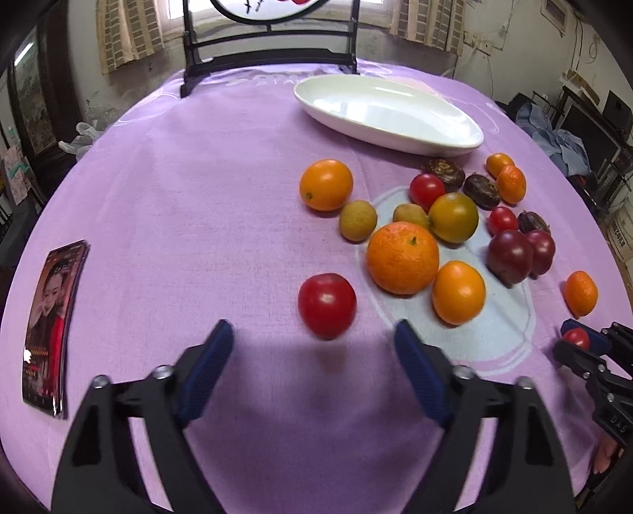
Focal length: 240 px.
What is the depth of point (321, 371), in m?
0.117
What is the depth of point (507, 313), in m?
0.134
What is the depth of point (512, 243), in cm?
13.1
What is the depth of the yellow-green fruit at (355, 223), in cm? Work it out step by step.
Actual size ≈ 2.8 cm
Edges: (348, 239), (367, 201)
Size in pixels = √((367 − 348)² + (239 − 201)²) = 42 px
Depth = focal length × actual size / size in pixels = 240 × 2.8 / 42 = 16.0 cm
